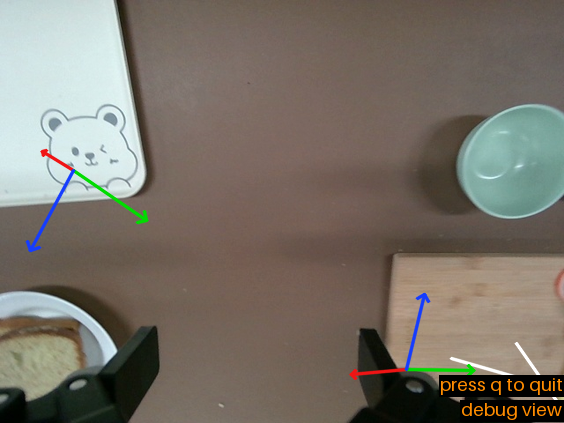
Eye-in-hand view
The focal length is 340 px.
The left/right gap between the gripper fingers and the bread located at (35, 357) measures 309 mm left.
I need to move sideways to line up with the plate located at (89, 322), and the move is 246 mm left.
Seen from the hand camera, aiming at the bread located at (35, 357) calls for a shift down.
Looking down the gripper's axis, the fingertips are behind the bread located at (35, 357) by 261 mm.
